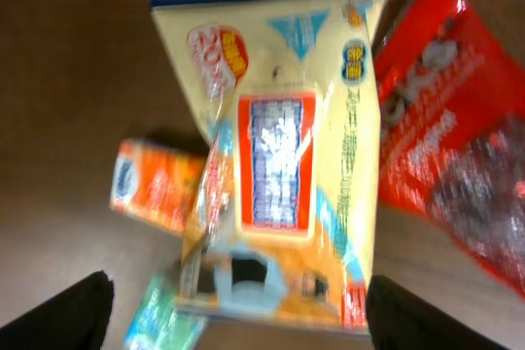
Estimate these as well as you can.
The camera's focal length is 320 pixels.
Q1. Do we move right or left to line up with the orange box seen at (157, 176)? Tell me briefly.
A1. Left, that's it.

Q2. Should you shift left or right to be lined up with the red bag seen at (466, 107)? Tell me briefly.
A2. Right, I think.

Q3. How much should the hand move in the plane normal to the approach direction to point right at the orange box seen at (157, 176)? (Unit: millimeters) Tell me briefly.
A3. It's 60mm left and 26mm down.

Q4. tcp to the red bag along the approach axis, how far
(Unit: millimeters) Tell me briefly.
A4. 80mm in the pointing direction.

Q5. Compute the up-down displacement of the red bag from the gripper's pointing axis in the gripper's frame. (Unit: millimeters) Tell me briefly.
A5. Roughly 38mm up.

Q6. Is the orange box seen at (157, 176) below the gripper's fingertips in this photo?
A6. No.

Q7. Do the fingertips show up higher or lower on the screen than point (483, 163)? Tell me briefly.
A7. The fingertips are lower in the picture.

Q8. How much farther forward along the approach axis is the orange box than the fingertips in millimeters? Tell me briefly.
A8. 138mm ahead.

